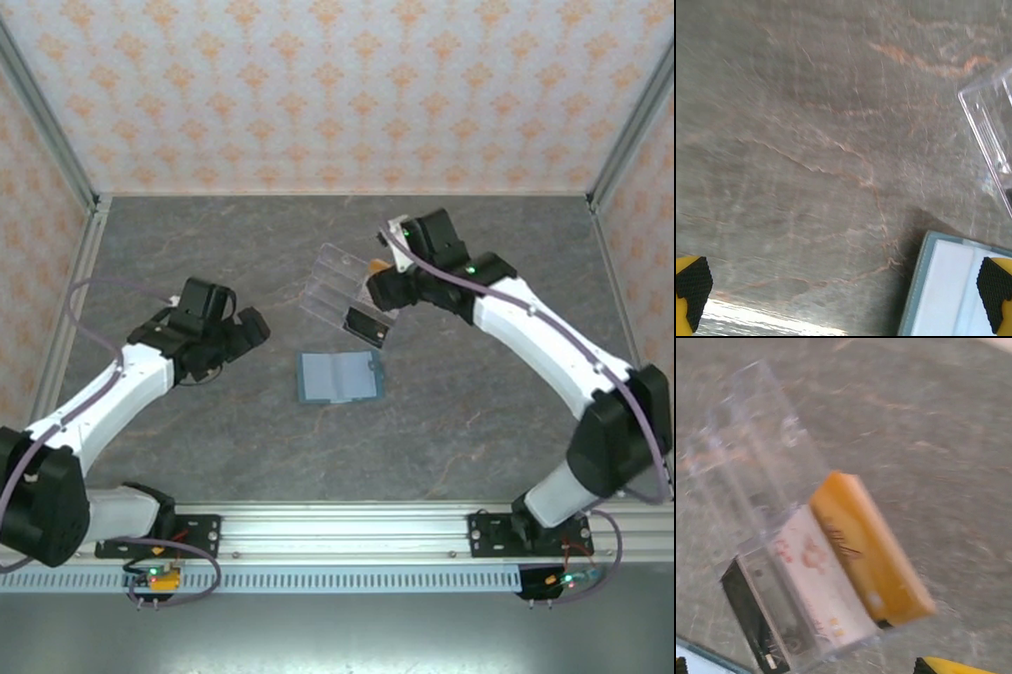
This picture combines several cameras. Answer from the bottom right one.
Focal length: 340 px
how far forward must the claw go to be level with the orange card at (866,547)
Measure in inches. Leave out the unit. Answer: 4.0
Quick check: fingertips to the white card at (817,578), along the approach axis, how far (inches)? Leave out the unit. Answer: 4.5
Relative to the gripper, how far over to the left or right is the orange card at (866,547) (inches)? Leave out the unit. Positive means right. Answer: 1.4
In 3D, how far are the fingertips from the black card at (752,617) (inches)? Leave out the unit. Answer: 6.2
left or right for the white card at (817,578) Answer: right
